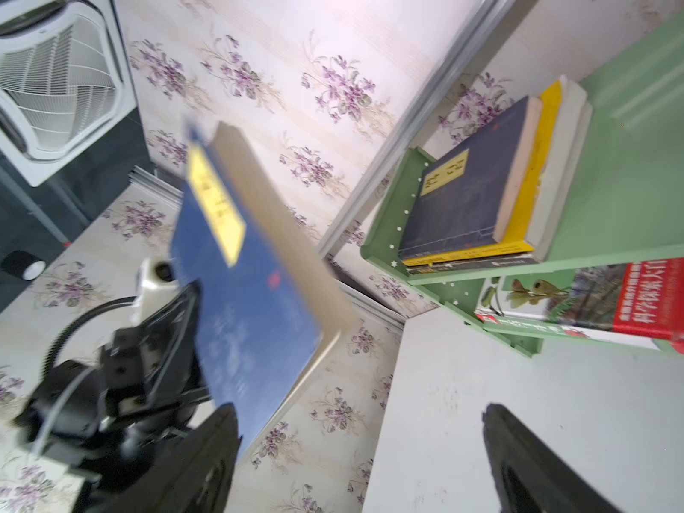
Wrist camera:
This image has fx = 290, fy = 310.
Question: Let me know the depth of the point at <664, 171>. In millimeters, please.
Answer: I'd say 161 mm.

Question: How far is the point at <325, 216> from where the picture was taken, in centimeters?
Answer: Estimated at 81.6 cm.

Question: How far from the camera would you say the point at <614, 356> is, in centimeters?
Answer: I'd estimate 37.7 cm.

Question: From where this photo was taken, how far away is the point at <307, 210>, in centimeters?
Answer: Estimated at 82.6 cm.

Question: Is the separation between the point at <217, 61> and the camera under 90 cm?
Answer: Yes.

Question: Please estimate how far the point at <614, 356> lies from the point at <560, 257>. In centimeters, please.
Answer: ~30.5 cm

